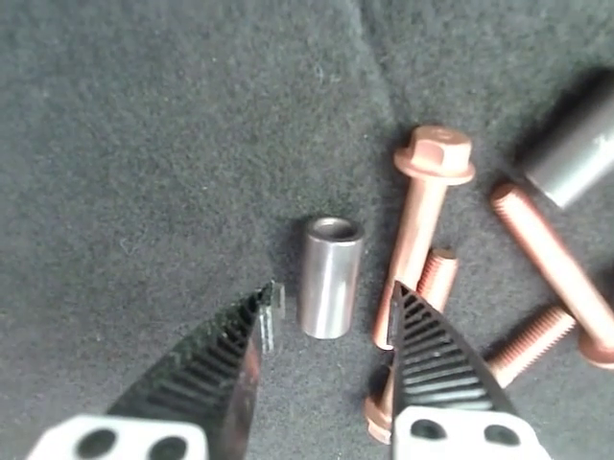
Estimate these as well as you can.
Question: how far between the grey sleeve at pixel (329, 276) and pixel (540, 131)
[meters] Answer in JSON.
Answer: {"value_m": 0.075}

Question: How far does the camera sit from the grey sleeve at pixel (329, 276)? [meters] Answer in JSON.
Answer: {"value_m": 0.133}

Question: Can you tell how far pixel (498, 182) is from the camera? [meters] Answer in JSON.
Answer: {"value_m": 0.135}

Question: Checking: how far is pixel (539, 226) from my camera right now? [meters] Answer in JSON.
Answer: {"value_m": 0.134}

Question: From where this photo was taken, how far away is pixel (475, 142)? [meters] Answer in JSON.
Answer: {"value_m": 0.130}

